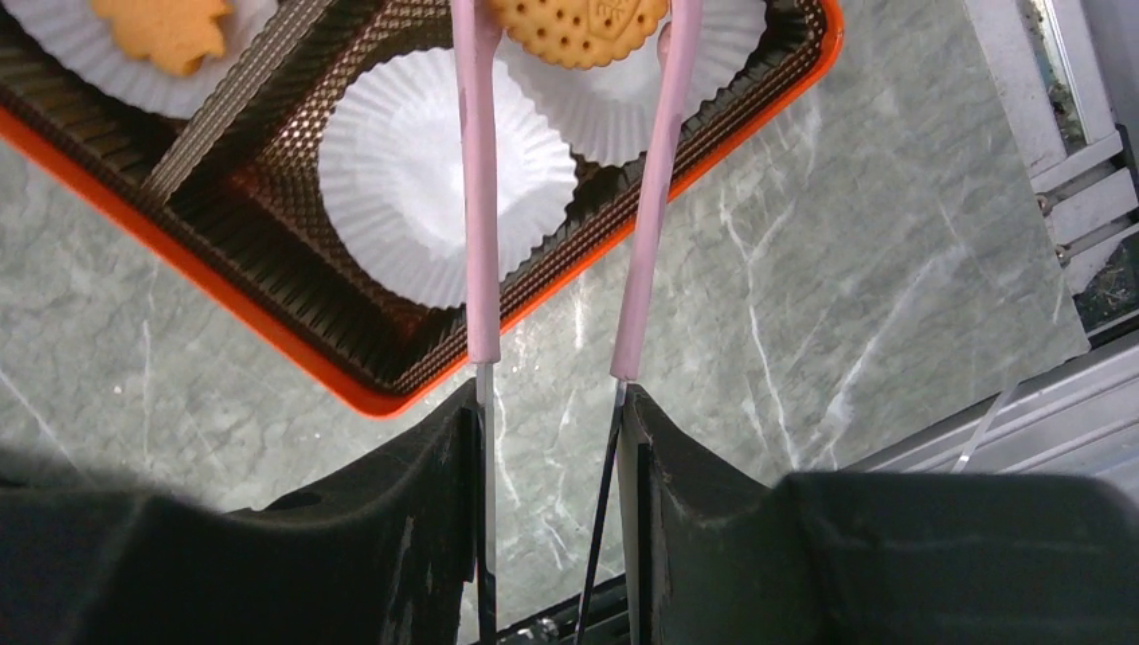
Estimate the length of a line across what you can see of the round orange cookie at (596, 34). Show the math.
Actual span ≈ 3.4 cm
Endpoints: (508, 34), (650, 34)
Span in pixels = 650 - 508 = 142 px
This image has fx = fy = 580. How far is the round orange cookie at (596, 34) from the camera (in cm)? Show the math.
Distance = focal length * actual span / span in pixels = 580 * 3.4 / 142 = 13.9 cm
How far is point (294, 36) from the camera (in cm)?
16.5
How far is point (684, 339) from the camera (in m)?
0.265
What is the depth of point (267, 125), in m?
0.204
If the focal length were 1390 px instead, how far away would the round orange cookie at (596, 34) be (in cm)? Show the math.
Distance = focal length * actual span / span in pixels = 1390 * 3.4 / 142 = 33.3 cm
